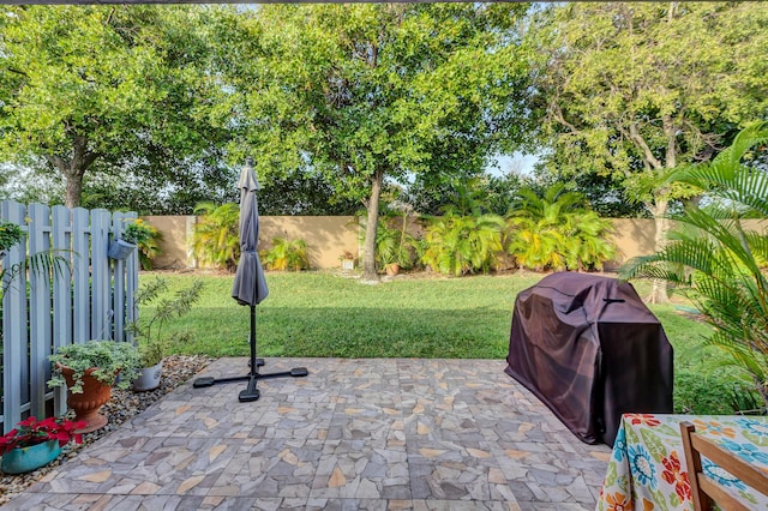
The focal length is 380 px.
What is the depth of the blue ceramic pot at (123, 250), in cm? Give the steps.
Edges: (108, 247), (135, 247)
Physical size ≈ 24.4 cm
Size in the image = 135 - 108 = 27 px
Depth = focal length × physical size / size in the image = 380 × 24.4 / 27 = 343.4 cm
